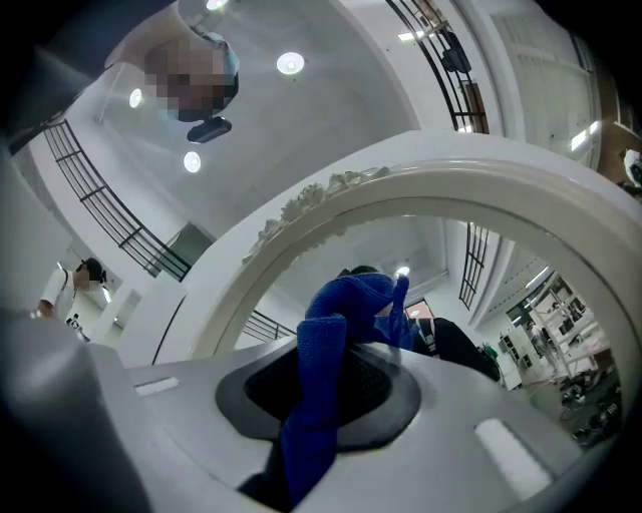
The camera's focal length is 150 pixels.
Measured from the camera, the spot at (389, 191) is 0.188 metres away.
Measured in 3D, the distance from the cloth at (330, 341) to the spot at (226, 151) is 4.363 metres.
Between the spot at (226, 151) and the cloth at (330, 341), the greater distance from the camera belongs to the spot at (226, 151).
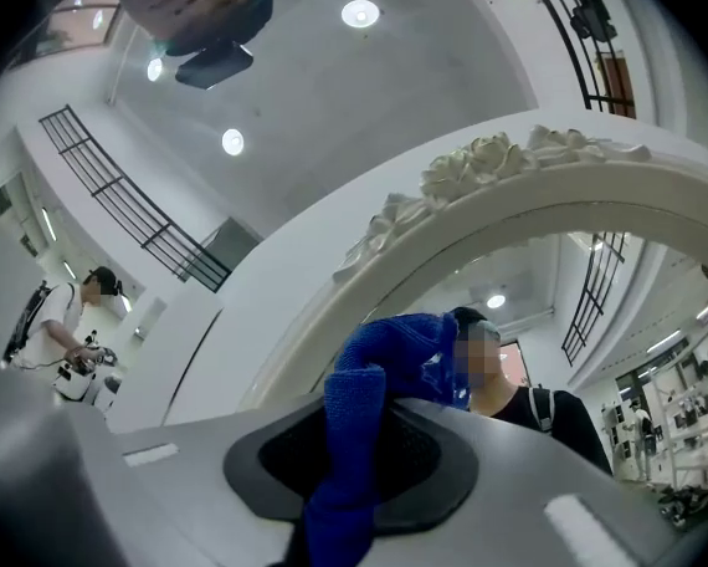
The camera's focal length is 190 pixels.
Measured from the camera, the cloth at (357, 434) is 0.073 metres away.
Measured in 3D, the distance from the spot at (283, 154) to the spot at (256, 223) is 1.628 metres.
Between the spot at (283, 154) and the spot at (256, 223), the greater distance from the camera belongs to the spot at (256, 223).
